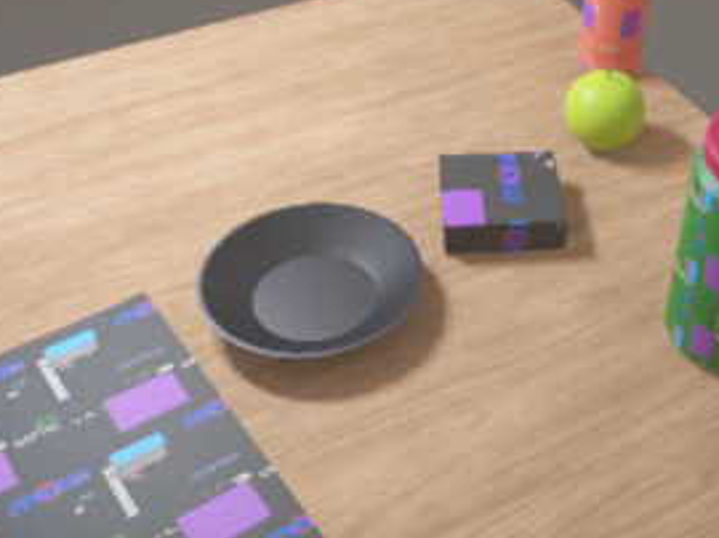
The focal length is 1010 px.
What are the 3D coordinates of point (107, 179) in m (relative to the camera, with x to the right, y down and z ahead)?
(-0.181, -0.065, 0.792)

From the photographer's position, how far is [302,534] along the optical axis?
525 mm

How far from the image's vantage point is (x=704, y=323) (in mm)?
582

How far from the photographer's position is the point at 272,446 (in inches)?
23.53

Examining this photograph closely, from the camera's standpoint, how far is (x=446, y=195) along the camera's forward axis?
27.89 inches

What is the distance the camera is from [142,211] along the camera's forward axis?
762mm

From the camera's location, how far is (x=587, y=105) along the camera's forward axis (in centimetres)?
74.4

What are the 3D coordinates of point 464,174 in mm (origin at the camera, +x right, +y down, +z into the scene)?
(75, -68, 724)

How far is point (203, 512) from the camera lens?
1.776 feet

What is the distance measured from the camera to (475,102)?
0.835m

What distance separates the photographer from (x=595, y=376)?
2.010 feet
